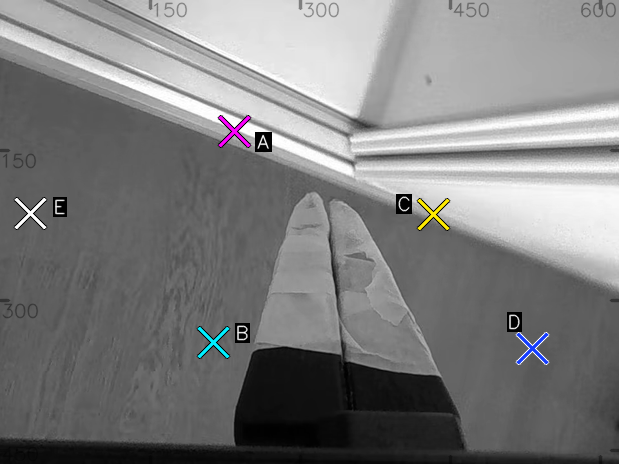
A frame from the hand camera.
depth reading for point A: 62.9cm
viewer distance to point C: 88.9cm
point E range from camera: 55.6cm
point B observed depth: 72.2cm
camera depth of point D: 120.1cm
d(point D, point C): 60.7cm
